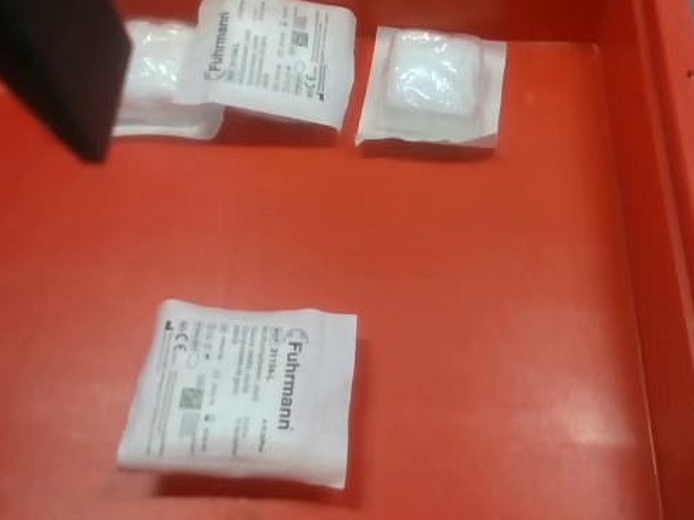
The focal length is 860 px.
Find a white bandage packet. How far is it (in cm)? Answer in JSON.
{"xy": [242, 393], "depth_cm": 34.5}
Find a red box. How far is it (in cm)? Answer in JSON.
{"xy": [559, 357], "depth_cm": 39.1}
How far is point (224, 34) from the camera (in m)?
0.426
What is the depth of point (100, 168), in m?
0.425
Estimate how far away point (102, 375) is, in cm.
37.6
